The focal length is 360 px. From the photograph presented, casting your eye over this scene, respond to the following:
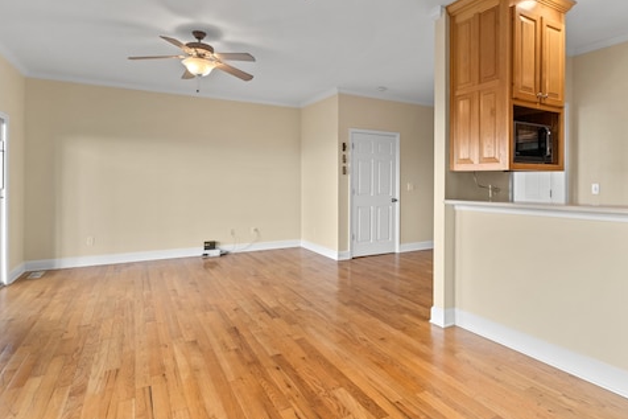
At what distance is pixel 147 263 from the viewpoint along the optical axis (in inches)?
224

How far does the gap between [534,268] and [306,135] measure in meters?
4.80

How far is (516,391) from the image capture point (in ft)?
7.14

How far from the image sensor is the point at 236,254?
628 cm

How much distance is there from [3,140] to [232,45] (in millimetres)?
2974

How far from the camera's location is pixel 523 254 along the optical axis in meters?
2.64

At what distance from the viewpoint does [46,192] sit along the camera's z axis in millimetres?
5281

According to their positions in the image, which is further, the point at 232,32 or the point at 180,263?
the point at 180,263

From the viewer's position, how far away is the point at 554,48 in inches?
109

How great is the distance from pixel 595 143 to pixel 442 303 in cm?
253

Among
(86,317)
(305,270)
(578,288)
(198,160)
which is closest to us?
(578,288)

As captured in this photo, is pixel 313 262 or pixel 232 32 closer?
pixel 232 32

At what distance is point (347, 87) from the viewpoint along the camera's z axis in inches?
219

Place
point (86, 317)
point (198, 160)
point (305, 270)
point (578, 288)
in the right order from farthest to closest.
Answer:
point (198, 160), point (305, 270), point (86, 317), point (578, 288)

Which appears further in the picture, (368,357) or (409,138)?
(409,138)

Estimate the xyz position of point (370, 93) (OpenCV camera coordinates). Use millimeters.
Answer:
(948, -1945, 5814)

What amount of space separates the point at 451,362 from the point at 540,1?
2824 mm

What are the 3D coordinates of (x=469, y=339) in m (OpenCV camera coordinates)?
(1.26, 1.03, 2.92)

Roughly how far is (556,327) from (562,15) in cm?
250

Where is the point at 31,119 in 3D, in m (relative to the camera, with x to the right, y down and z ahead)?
(-3.88, -1.26, 5.15)

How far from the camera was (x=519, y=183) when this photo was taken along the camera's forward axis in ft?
15.0

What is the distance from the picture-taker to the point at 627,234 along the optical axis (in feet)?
6.75

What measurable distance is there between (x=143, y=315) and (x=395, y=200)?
4203 millimetres
